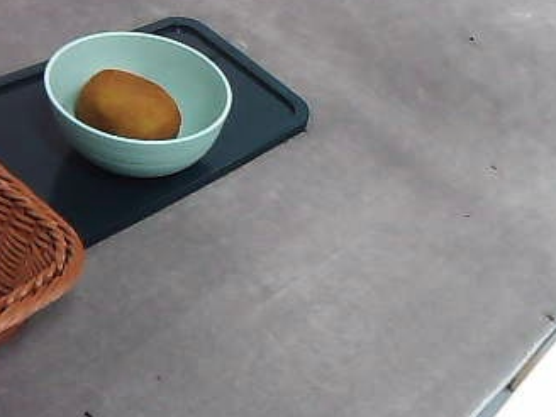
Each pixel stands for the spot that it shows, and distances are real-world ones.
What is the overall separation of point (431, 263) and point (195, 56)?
0.230 metres

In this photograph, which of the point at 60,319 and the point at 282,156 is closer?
the point at 60,319

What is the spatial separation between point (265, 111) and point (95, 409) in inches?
11.71

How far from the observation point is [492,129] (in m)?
0.693

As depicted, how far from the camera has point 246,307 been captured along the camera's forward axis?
501 mm

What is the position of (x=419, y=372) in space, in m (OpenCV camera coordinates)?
(0.091, 0.106, 0.485)

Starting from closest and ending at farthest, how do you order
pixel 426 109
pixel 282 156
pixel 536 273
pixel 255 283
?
pixel 255 283 < pixel 536 273 < pixel 282 156 < pixel 426 109

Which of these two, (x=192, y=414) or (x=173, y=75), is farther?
(x=173, y=75)

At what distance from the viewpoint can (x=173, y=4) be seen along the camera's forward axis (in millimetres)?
736

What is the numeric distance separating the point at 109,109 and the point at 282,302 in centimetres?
17.4

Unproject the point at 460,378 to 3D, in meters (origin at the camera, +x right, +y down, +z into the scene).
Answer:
(0.118, 0.111, 0.487)

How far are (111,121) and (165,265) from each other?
105mm

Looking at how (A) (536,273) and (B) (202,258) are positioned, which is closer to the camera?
(B) (202,258)

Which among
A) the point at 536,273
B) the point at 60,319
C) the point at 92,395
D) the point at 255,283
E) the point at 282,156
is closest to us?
the point at 92,395

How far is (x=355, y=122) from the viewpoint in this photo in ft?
2.170

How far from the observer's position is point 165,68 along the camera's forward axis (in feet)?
1.957

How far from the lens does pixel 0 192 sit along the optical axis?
0.448 m

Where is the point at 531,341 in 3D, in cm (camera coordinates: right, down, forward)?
(17.7, 9.3, 52.0)

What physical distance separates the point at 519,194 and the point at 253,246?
0.242 metres

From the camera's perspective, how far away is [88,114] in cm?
54.9

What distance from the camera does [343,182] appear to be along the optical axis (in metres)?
0.605

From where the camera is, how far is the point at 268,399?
45.5 centimetres

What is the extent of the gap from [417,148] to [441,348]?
209 millimetres
